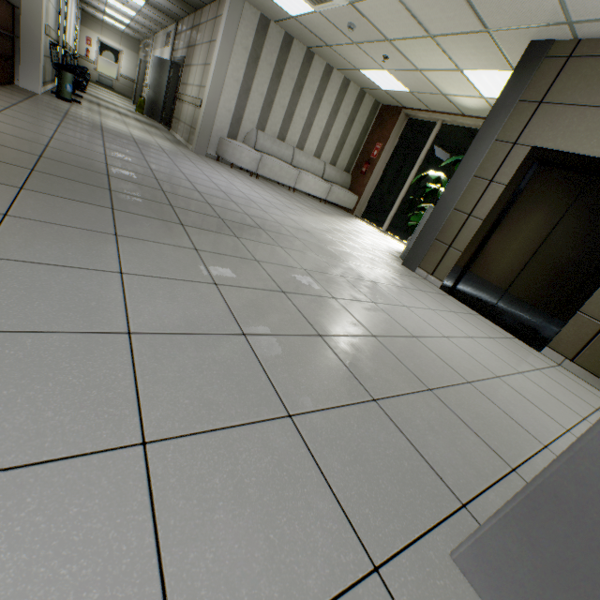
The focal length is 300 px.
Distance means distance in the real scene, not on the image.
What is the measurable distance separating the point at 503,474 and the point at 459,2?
5.29 meters

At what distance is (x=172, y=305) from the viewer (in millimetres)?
1466

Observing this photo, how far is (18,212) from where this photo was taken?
65.0 inches

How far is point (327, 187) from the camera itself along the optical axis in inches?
355

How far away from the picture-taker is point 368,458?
3.64ft

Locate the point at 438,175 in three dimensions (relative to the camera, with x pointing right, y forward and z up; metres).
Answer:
(2.96, 6.42, 2.66)

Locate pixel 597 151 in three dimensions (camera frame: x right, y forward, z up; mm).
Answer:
(3304, 3330, 1649)

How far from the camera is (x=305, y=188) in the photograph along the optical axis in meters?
8.68

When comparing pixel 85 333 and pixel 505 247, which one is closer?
pixel 85 333

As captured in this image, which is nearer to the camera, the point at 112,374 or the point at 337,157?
the point at 112,374

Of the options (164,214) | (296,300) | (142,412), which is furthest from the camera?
(164,214)

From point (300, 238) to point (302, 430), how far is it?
302 centimetres

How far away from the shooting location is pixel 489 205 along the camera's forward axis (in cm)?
416

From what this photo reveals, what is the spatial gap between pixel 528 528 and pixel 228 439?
84 centimetres

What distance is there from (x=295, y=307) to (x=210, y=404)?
1038 millimetres

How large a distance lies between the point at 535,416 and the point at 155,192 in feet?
12.2

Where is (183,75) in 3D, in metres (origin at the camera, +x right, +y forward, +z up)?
(-3.60, 9.24, 6.92)

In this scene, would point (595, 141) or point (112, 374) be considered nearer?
point (112, 374)

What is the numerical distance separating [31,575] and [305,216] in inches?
218

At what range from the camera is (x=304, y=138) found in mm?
8766

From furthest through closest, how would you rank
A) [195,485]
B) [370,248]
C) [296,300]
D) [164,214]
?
[370,248], [164,214], [296,300], [195,485]

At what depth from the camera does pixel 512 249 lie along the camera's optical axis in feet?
13.1

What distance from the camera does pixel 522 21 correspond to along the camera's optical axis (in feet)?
12.0
